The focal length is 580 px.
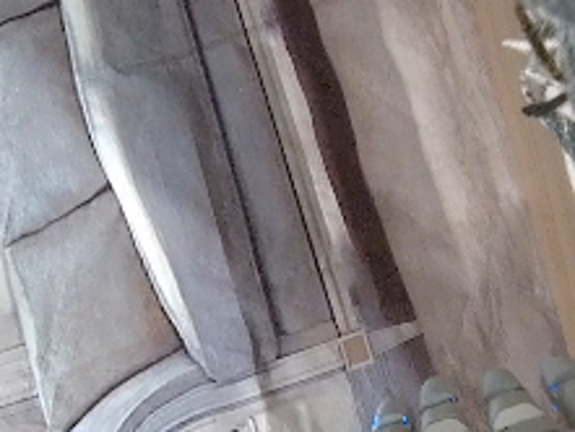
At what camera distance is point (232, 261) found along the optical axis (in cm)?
52.4

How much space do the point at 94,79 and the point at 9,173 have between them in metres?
0.136

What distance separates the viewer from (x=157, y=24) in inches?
24.43

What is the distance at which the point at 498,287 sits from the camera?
49.6cm

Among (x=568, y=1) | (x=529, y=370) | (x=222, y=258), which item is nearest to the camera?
(x=568, y=1)

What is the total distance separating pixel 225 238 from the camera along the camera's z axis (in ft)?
1.746

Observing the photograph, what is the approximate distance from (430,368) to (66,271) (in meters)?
0.369

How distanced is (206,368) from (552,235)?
314 mm

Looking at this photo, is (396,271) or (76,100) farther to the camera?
(76,100)

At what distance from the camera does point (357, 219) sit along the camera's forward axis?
1.737ft

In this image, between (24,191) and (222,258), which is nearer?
(222,258)

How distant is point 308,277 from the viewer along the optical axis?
0.513 m

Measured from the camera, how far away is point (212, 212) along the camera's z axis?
0.541m

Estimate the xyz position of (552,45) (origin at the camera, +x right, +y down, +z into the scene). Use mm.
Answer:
(104, -59, 229)

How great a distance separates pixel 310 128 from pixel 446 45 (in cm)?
14.5

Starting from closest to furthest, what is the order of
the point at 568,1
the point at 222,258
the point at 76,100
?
the point at 568,1 < the point at 222,258 < the point at 76,100

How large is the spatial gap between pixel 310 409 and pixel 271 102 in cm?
26.7

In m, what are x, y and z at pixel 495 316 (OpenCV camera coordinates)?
(0.184, 0.081, 0.490)

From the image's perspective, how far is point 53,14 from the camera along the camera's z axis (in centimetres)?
63.9

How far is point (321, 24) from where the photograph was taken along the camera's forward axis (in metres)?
0.593

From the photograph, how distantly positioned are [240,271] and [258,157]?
0.102 m

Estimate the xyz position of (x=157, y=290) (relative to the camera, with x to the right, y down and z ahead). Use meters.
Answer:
(-0.121, 0.067, 0.555)
